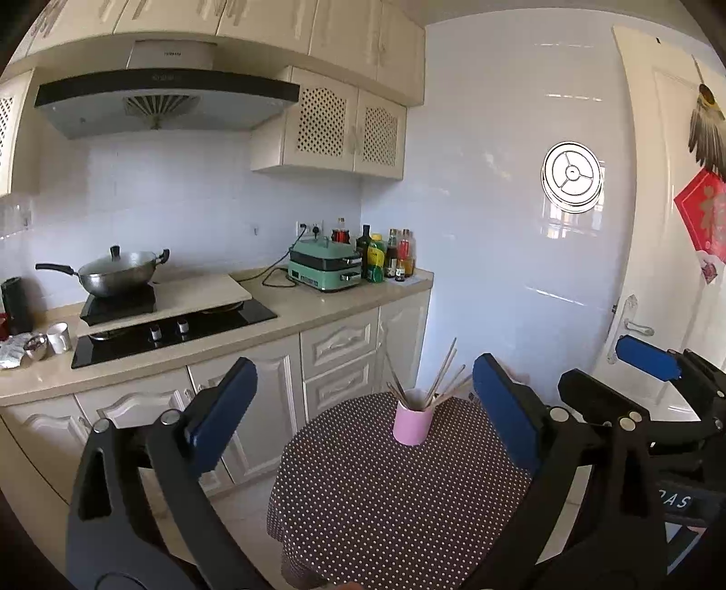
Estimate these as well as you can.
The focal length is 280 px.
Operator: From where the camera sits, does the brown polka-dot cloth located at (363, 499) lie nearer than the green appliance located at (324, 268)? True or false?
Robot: True
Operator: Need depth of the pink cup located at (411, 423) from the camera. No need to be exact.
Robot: 51 cm
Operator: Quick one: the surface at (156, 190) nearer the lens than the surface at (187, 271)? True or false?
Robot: True
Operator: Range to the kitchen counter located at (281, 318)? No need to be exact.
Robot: 93 cm
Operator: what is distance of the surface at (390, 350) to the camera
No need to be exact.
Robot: 136 cm
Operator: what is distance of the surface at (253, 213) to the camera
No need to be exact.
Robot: 127 cm
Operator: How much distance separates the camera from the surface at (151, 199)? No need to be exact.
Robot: 90 cm
